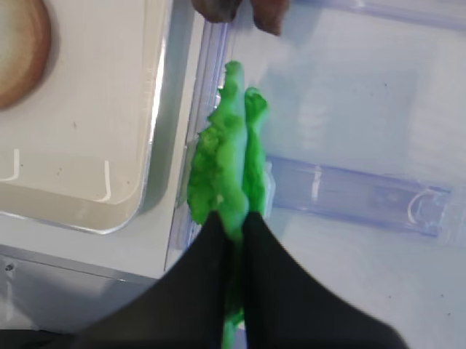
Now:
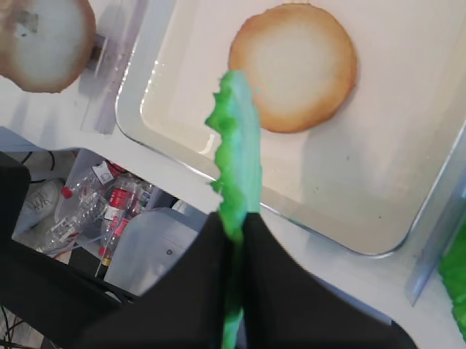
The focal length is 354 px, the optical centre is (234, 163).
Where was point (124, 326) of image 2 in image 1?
on the gripper
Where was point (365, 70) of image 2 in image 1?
[59, 14]
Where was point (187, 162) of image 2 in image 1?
out of view
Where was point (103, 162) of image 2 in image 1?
out of view
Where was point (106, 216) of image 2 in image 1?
out of view
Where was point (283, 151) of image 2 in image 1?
[2, 134]
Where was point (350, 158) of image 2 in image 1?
[78, 125]
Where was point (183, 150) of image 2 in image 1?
out of view
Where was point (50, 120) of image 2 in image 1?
out of view
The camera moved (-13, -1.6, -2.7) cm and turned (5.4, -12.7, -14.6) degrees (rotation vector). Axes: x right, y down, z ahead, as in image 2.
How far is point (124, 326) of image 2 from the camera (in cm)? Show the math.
Same point in image 1: it moves with the camera, so can't triangulate
Depth ≈ 5.7 cm
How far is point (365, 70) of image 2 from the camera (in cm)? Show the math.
Same point in image 1: (59, 14)
Lens distortion: small
Corrected for the turn = (59, 14) rotated by (-5.4, 12.7, 14.6) degrees = (186, 34)
Parallax in x = 186 - 365 = -179 px
Pixels from centre = 186 - 234 = -48 px
Depth = (focal length * move right - pixels from centre * move ahead) / parallax = (354 * (-13) - (-48) * (-2.7)) / (-179) = (-4602 - 129.6) / (-179) = -4731.6 / (-179) = 26.4 cm
